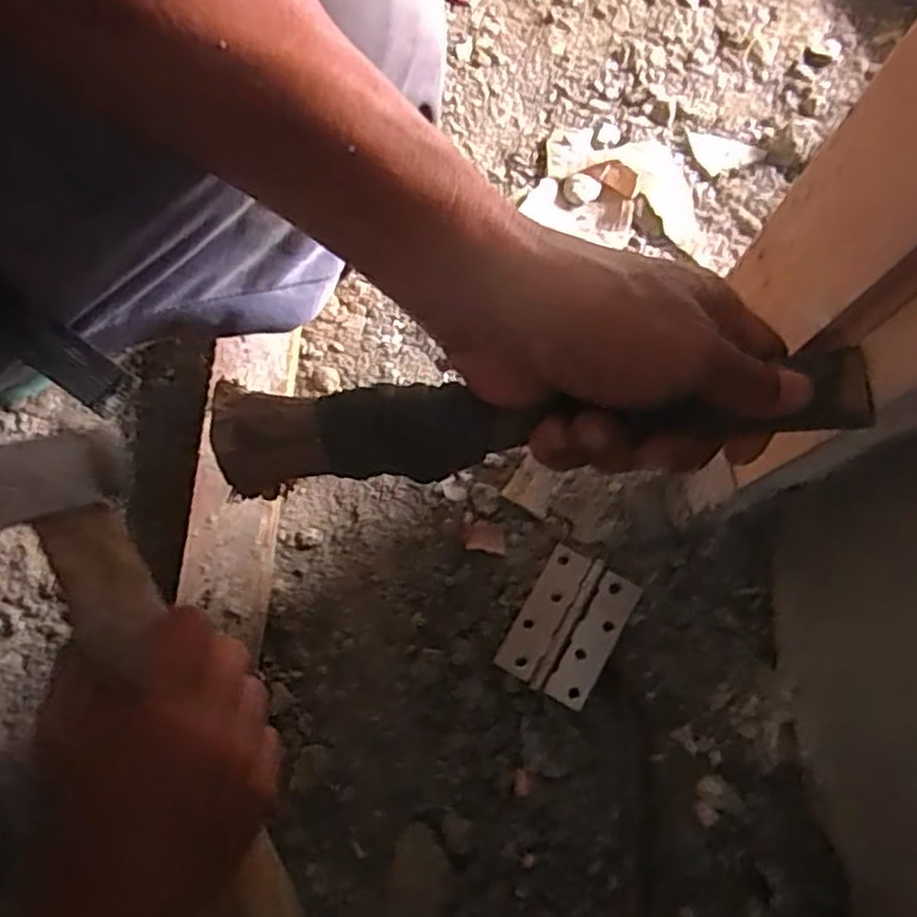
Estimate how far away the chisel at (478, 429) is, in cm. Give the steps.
Opposite edges: (208, 442), (873, 404)
Actual size ~ 25.9 cm
Size in pixels = sqrt((873 - 208)**2 + (442 - 404)**2) = 666 px
Focal length ~ 740 px
Depth = focal length * actual size / size in pixels = 740 * 25.9 / 666 = 28.8 cm
